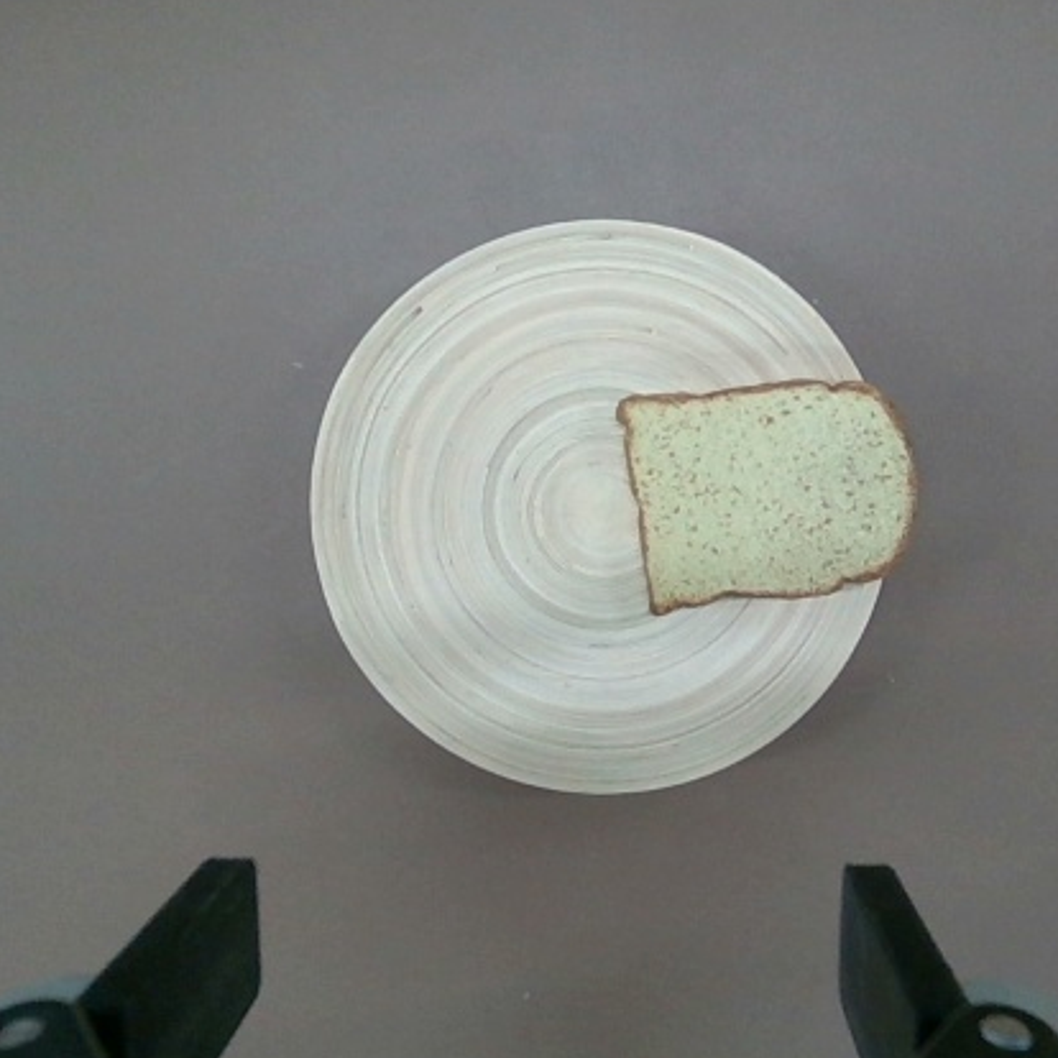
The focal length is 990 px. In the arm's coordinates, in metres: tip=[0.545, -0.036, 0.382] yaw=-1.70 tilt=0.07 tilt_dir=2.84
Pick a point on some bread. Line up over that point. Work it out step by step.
Bread: at (775, 486)
Where the gripper would land: (605, 514)
Error right in the image ≈ 0.087 m
Error up in the image ≈ 0.018 m
Image right, in the arm's axes = (cos(yaw), sin(yaw)) = (cos(-1.70), sin(-1.70)) = (-0.129, -0.992)
Image up, in the arm's axes = (-sin(yaw), cos(yaw)) = (0.992, -0.129)
Move = error right · image right + error up · image up = 0.087 · (-0.129, -0.992) + 0.018 · (0.992, -0.129) = (0.007, -0.089) m
New position = tip + move = (0.545, -0.036) + (0.007, -0.089) = (0.552, -0.125) m
Distance to move = √(0.007² + (-0.089)²) = 0.089 m
Already lined up (within 0.02 m)? 0.089 ≥ 0.02, so no
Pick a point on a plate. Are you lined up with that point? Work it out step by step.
Plate: at (474, 509)
Where the gripper would land: (605, 514)
Error right in the image ≈ -0.071 m
Error up in the image ≈ 0.005 m
Image right, in the arm's axes = (cos(yaw), sin(yaw)) = (cos(-1.70), sin(-1.70)) = (-0.129, -0.992)
Image up, in the arm's axes = (-sin(yaw), cos(yaw)) = (0.992, -0.129)
Move = error right · image right + error up · image up = -0.071 · (-0.129, -0.992) + 0.005 · (0.992, -0.129) = (0.014, 0.070) m
New position = tip + move = (0.545, -0.036) + (0.014, 0.070) = (0.559, 0.034) m
Distance to move = √(0.014² + 0.070²) = 0.071 m
Lined up (within 0.02 m)? 0.071 ≥ 0.02, so no
